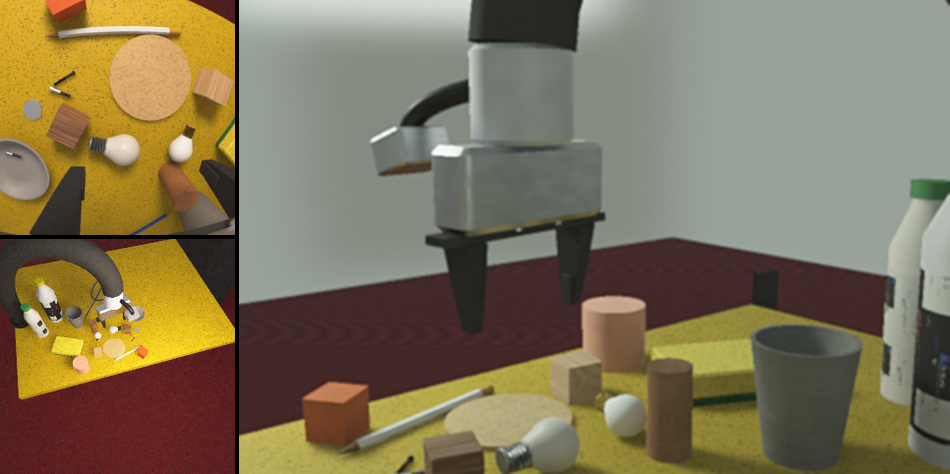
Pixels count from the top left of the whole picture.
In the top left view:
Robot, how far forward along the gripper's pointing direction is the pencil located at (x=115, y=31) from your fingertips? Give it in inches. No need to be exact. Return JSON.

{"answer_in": 4}

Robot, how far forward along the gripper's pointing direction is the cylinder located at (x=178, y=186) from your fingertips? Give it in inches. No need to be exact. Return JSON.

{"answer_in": 2}

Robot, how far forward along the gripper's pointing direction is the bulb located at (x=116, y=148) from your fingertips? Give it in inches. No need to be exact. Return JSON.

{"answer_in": 3}

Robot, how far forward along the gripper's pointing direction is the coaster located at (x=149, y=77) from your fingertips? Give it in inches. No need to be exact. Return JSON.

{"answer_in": 4}

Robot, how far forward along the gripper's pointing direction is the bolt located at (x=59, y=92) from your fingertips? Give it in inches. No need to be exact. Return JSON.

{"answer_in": 4}

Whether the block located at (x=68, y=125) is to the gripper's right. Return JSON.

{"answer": false}

